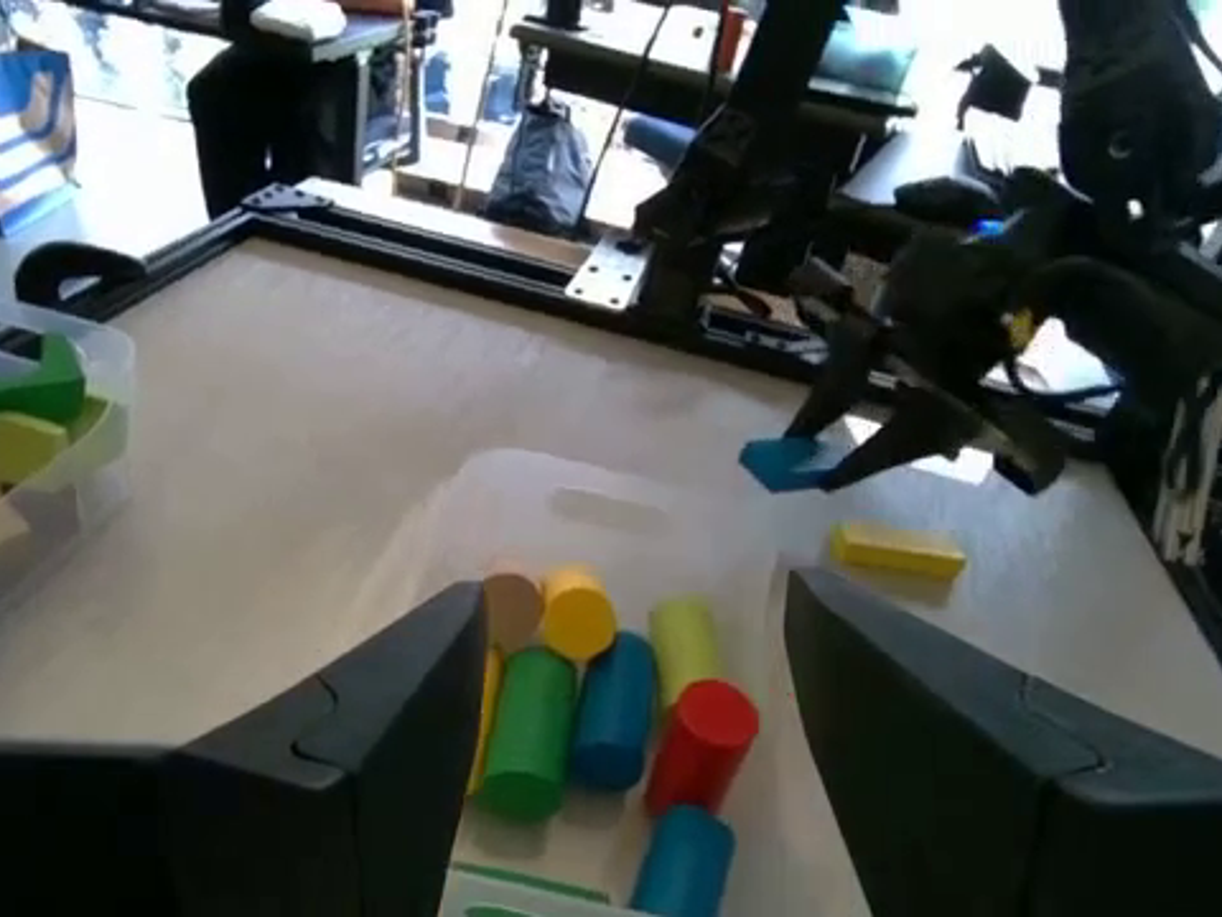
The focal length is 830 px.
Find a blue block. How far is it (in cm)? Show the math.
Pixel: (787, 462)
Endpoints: (742, 466), (836, 466)
Size in the image = 836 − 742 = 94 px
Real size ≈ 5.3 cm
Depth = focal length × real size / size in the image = 830 × 5.3 / 94 = 46.8 cm
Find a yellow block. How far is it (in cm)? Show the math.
Pixel: (866, 546)
Endpoints: (834, 539), (967, 561)
Size in the image = √((967 − 834)² + (561 − 539)²) = 135 px
Real size ≈ 7.6 cm
Depth = focal length × real size / size in the image = 830 × 7.6 / 135 = 46.7 cm
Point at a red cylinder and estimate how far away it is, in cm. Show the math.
Pixel: (709, 737)
Endpoints: (673, 804), (732, 685)
Size in the image = √((732 − 673)² + (804 − 685)²) = 133 px
Real size ≈ 4.8 cm
Depth = focal length × real size / size in the image = 830 × 4.8 / 133 = 30.0 cm
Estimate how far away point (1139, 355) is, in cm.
42.4
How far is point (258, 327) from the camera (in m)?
0.581
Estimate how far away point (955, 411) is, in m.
0.431
